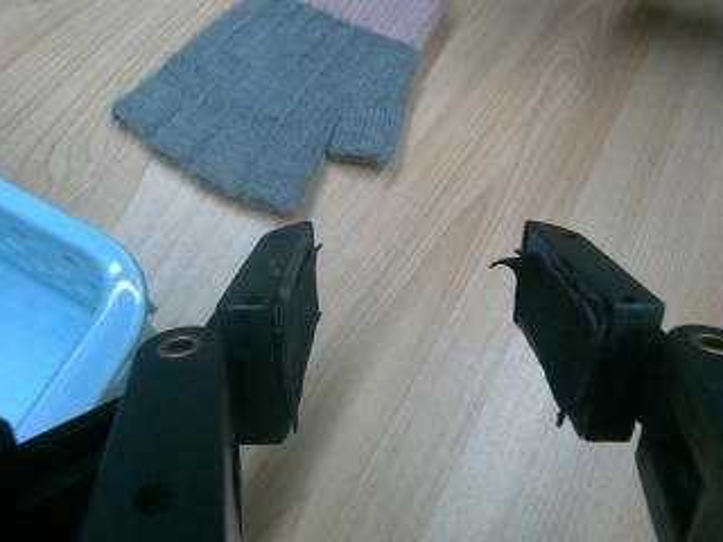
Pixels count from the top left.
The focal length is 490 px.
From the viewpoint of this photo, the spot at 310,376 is 18.3 cm away.
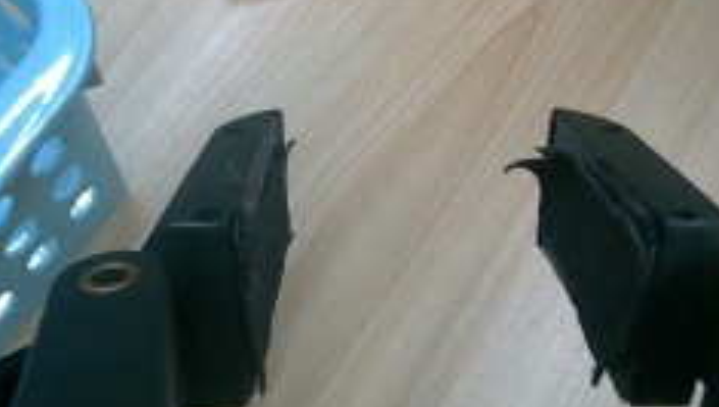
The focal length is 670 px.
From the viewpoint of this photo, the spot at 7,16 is 12.9 cm away.
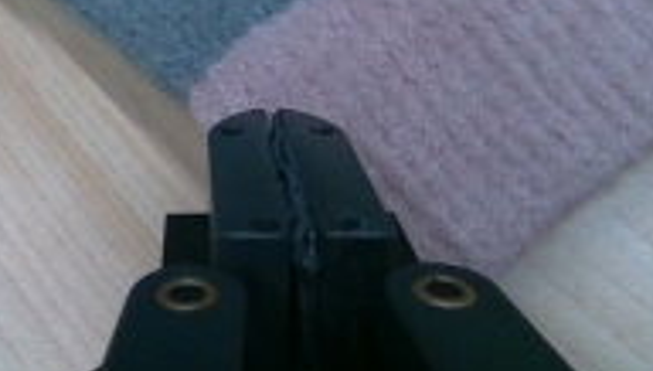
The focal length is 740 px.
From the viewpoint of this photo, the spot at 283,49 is 10.4 cm away.
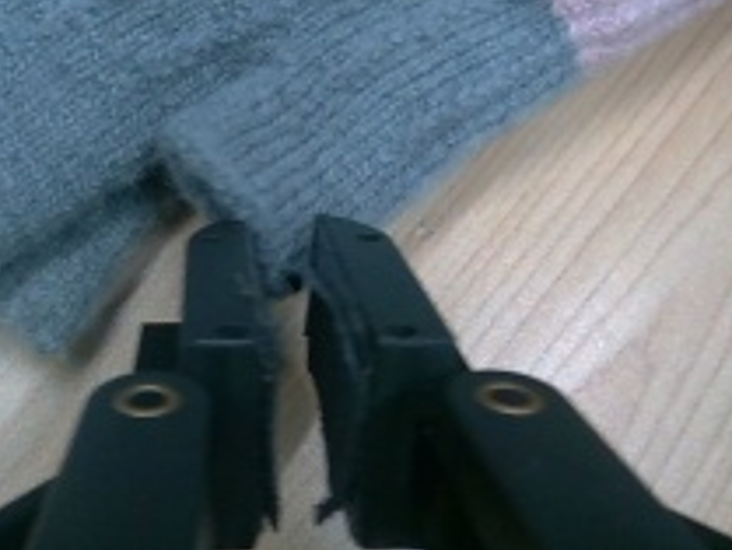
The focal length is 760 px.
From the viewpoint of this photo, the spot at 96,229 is 9.8 cm away.
